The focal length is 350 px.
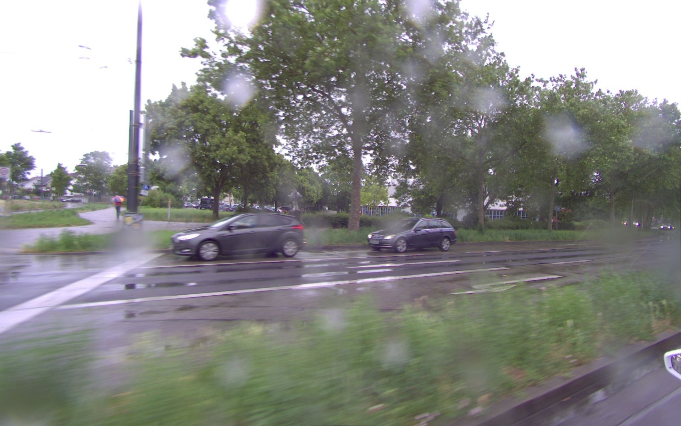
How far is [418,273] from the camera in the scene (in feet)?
28.9

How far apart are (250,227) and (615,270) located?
916cm

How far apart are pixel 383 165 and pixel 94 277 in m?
20.5

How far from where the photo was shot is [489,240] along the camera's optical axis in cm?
2273

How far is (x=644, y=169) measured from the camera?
133ft

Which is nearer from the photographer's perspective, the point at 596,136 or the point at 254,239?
the point at 254,239

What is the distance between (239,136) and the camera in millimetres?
29834

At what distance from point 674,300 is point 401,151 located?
20.0m

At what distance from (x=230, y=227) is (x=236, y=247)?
2.07 feet

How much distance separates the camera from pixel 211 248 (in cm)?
1037

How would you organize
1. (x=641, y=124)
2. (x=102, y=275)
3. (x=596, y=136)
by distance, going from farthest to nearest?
1. (x=641, y=124)
2. (x=596, y=136)
3. (x=102, y=275)

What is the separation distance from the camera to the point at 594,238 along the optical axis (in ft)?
113

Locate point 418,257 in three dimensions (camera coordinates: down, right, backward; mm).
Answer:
(1400, 2637, -12154)

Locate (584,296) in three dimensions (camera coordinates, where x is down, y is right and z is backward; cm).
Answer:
(105, 325, -471)

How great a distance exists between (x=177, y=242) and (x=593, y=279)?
32.3ft

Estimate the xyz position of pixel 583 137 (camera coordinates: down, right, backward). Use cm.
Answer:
(-607, 1957, -2841)

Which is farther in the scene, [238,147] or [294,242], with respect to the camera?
[238,147]

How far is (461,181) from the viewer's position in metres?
30.3

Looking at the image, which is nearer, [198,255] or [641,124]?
[198,255]

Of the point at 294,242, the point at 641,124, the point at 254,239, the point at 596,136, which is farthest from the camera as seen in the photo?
the point at 641,124

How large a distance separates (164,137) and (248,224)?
84.0ft

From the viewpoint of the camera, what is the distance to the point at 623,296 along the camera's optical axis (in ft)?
15.2

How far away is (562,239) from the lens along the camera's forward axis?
97.4 ft
